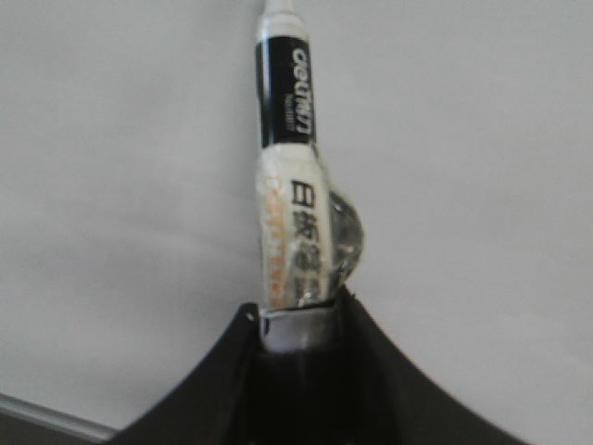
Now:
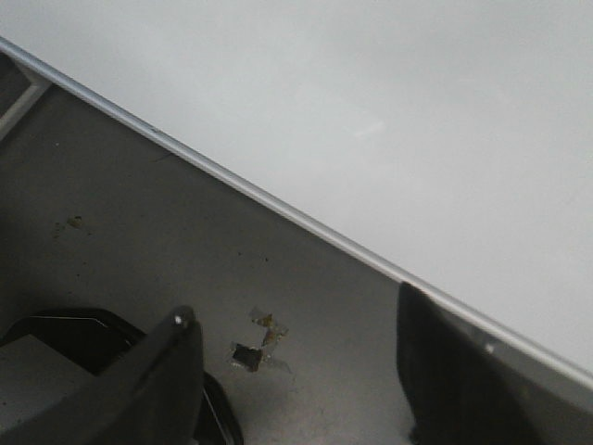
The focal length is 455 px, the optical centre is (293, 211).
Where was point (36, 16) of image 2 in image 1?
out of view
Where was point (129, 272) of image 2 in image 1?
out of view
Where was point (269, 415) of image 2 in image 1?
out of view
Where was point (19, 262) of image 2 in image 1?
out of view
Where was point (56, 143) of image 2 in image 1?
out of view
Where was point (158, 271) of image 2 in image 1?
out of view
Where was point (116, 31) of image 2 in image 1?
out of view
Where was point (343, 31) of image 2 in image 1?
[141, 178]
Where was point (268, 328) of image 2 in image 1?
out of view
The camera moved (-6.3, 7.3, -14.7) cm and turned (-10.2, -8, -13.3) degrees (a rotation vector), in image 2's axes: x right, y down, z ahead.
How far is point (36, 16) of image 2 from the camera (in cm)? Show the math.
Match in image 1: out of view, so can't triangulate
Depth ≈ 44.9 cm
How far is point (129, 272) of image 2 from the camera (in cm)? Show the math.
Match in image 1: out of view, so can't triangulate
Depth ≈ 108.4 cm
